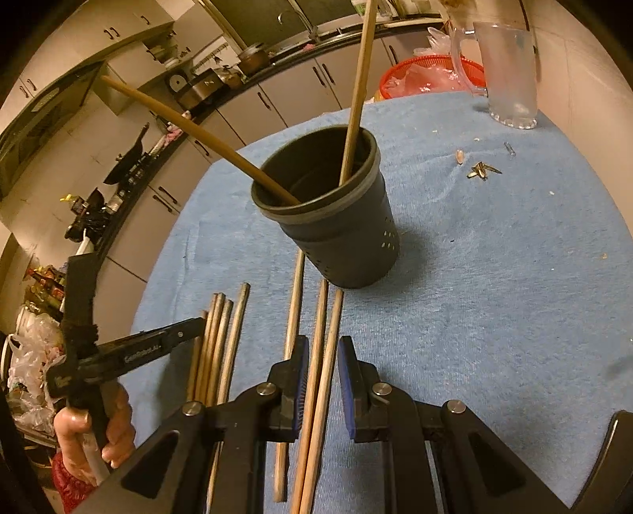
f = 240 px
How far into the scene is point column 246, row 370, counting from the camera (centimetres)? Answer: About 19.6 cm
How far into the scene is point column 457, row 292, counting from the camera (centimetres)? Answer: About 15.4 cm
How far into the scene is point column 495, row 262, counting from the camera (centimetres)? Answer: About 14.9 cm
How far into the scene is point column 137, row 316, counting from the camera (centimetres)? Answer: About 33.2 cm
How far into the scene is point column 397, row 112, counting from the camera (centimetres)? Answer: About 29.8 cm
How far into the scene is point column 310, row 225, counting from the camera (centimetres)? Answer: About 12.4 cm
